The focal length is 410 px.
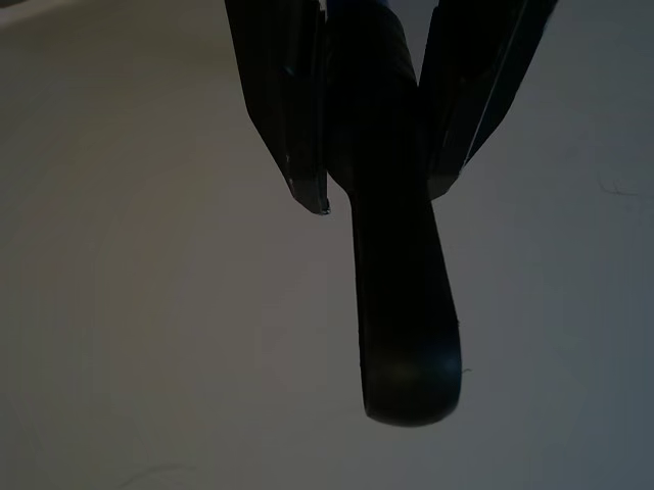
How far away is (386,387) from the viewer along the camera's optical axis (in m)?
0.058

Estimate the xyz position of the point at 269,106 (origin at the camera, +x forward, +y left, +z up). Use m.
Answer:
(0.068, 0.010, 0.024)

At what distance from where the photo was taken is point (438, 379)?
57mm

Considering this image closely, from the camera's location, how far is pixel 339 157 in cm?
7.6

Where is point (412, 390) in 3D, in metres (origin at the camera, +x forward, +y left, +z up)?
(0.057, -0.012, -0.020)

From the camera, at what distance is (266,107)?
0.068 m

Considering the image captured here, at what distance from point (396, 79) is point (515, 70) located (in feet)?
0.078

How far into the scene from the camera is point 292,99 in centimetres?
6.6

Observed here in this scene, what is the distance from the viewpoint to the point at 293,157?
75mm

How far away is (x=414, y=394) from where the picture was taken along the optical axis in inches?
2.26

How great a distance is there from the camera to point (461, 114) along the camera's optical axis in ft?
0.228

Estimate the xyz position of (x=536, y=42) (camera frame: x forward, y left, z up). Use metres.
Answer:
(0.062, -0.032, 0.032)

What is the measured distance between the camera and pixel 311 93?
0.219 ft

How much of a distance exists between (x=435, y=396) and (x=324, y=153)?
4.8cm
